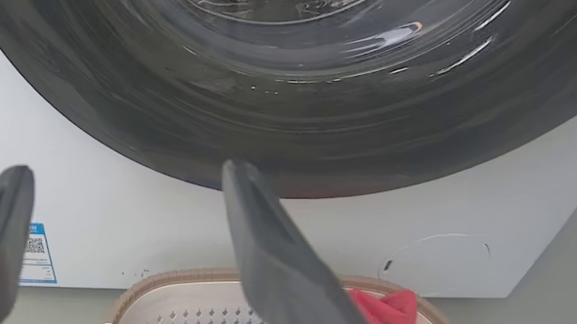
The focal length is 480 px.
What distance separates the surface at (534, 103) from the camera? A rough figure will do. 0.39 metres.
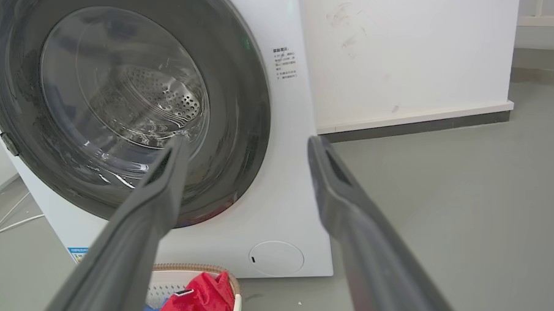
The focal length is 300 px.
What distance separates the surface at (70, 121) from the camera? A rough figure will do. 0.53 metres.
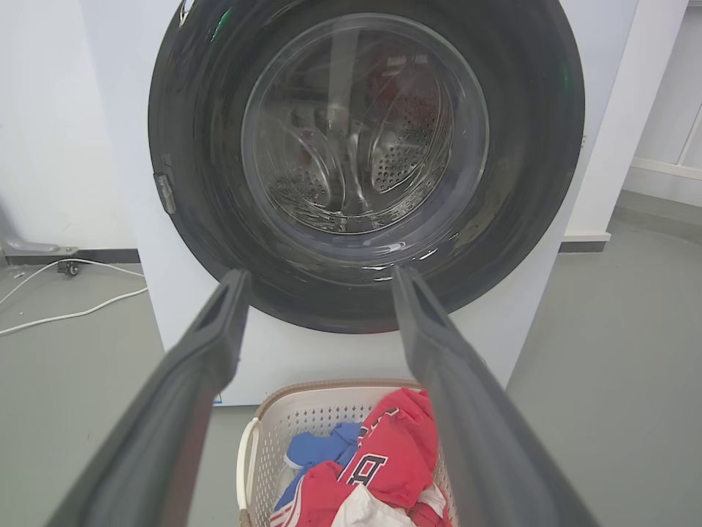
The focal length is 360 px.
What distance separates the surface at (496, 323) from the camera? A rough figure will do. 0.60 metres.
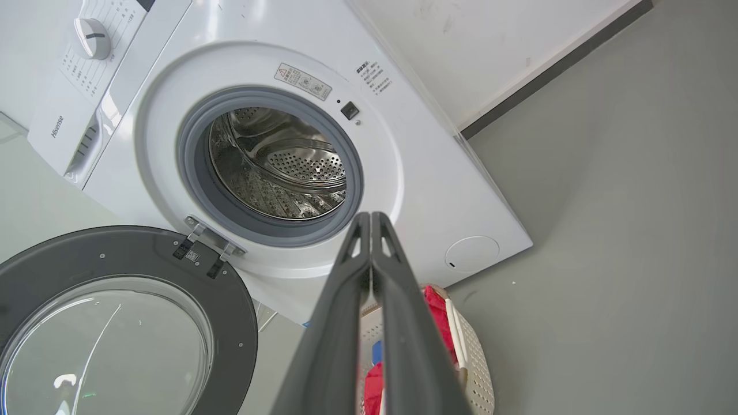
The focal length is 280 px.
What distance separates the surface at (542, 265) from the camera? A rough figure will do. 0.58 metres.
